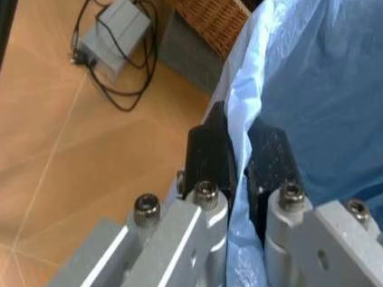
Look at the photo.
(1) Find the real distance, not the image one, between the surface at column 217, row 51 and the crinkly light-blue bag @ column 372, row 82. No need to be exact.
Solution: The distance is about 0.97 metres.
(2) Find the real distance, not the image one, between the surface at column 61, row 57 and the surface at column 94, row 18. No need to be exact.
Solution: The distance is about 0.19 metres.
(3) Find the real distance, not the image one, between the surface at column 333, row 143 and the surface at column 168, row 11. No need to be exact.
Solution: The distance is about 1.14 metres.
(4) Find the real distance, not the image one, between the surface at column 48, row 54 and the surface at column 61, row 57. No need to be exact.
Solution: The distance is about 0.04 metres.
